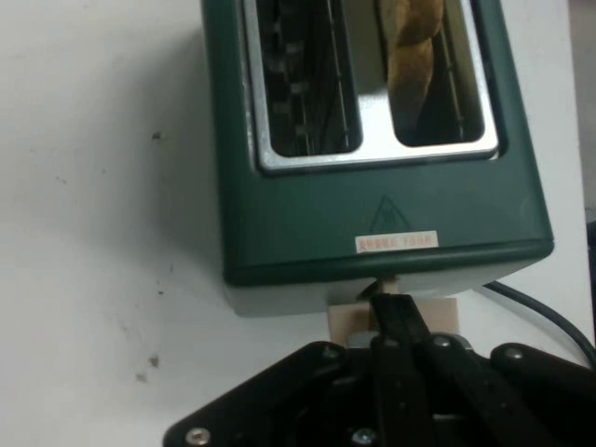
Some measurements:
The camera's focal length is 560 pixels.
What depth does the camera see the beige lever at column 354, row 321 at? Judging by eye, the beige lever at column 354, row 321 is 208 millimetres from the camera.
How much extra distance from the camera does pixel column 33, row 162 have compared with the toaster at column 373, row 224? Behind the toaster at column 373, row 224, at a greater camera distance, sits pixel column 33, row 162, by 148 millimetres.
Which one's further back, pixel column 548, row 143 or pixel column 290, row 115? In this photo, of pixel column 548, row 143 and pixel column 290, row 115, the more distant one is pixel column 548, row 143.
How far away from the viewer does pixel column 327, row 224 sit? Along the camera's viewing axis, pixel column 327, row 224 is 206 millimetres out.
